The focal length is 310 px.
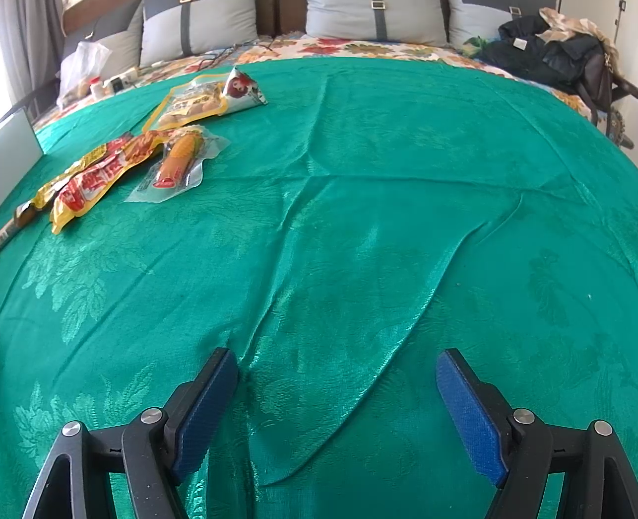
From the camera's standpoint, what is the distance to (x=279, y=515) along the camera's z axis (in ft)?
0.253

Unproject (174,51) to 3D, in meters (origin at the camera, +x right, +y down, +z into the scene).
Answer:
(-0.603, -0.860, 0.943)

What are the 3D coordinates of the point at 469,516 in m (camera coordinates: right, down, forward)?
(0.053, 0.091, 0.070)

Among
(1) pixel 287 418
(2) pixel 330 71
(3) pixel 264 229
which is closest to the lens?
(1) pixel 287 418

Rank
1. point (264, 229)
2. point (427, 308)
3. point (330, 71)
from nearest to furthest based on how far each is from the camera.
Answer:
point (427, 308)
point (264, 229)
point (330, 71)

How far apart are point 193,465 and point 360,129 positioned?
25.1 cm

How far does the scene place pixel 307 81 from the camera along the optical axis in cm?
34.0

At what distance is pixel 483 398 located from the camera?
74 millimetres

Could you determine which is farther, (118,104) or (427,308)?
(118,104)

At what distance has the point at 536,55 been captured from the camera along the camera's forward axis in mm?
696

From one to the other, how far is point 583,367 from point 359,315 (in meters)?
0.116

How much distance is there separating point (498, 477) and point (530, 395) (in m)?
0.066

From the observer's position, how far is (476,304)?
5.03 inches

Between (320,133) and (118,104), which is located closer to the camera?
(320,133)

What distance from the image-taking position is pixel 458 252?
14.8 cm

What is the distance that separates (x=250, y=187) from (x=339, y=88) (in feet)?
0.684

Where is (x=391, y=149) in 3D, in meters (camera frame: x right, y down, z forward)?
(0.054, -0.084, 0.217)

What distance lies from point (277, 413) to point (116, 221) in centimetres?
17.5

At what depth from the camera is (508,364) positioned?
0.352ft

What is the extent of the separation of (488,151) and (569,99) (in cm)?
89.8

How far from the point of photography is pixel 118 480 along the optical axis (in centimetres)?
8.1

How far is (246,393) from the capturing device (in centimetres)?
10.9

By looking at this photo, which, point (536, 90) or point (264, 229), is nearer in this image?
point (264, 229)
